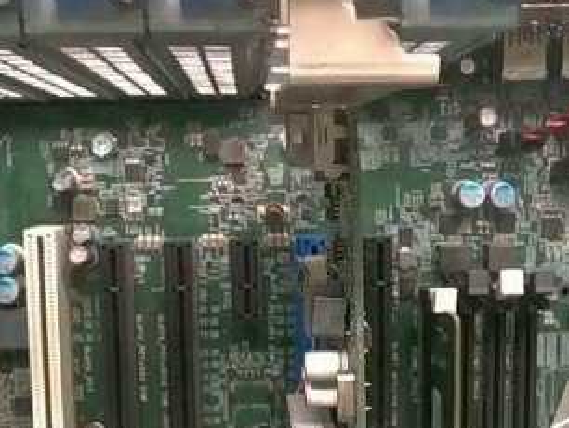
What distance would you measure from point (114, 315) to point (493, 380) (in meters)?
0.122

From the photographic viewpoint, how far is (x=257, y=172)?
0.755 ft

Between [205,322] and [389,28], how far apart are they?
0.132 meters

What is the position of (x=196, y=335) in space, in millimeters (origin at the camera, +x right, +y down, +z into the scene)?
(-28, 38, 229)

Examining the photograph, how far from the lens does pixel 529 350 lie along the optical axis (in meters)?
0.232

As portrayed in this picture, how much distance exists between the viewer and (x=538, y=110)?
0.232 metres

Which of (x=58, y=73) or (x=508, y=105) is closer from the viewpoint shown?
(x=58, y=73)

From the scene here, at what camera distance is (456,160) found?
233 mm

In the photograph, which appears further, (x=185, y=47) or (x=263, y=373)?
(x=263, y=373)

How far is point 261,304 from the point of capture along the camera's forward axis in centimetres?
23.2

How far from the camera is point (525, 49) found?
216mm

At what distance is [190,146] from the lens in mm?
229

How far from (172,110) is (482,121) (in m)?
0.094

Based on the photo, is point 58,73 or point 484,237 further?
point 484,237

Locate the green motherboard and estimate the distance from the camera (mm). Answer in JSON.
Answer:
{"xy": [192, 185], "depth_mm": 230}

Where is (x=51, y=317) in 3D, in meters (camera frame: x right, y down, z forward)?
(-0.070, 0.031, 0.217)

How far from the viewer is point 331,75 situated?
0.120 m

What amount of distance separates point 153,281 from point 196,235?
0.066ft
